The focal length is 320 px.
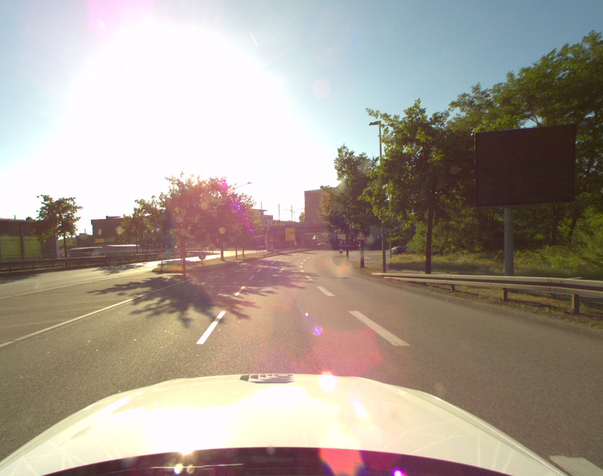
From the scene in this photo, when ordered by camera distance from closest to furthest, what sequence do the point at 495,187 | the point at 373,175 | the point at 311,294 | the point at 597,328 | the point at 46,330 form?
1. the point at 46,330
2. the point at 597,328
3. the point at 495,187
4. the point at 311,294
5. the point at 373,175

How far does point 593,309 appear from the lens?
789cm

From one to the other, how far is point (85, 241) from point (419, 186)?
58.1m

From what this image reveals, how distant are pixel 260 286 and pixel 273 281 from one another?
2707 millimetres

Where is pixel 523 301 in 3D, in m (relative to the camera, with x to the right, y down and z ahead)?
(5.58, 1.62, 9.02)

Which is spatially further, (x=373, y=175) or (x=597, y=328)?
(x=373, y=175)

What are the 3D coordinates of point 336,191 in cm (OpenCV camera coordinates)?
(251, -346, 2548)

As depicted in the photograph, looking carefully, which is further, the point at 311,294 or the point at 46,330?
the point at 311,294

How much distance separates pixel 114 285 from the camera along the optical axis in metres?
13.6

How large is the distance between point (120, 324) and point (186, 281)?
29.9ft

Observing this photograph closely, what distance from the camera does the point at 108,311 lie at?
7733 mm

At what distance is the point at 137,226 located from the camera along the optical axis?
35.7 meters

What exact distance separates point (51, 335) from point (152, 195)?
20.4m

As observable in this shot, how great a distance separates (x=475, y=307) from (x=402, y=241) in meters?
63.4

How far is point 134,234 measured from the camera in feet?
119

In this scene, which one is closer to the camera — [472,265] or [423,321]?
[423,321]

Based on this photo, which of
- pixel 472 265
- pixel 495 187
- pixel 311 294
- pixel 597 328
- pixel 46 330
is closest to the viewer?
pixel 46 330

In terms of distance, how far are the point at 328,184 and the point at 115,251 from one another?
1084 inches

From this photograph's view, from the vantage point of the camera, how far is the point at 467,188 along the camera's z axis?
12.1m

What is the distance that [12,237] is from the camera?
34.5m

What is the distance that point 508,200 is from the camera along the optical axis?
10.1 m

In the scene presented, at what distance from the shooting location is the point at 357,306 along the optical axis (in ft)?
29.4

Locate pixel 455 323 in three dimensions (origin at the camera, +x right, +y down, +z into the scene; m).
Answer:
(3.10, 1.74, 7.03)
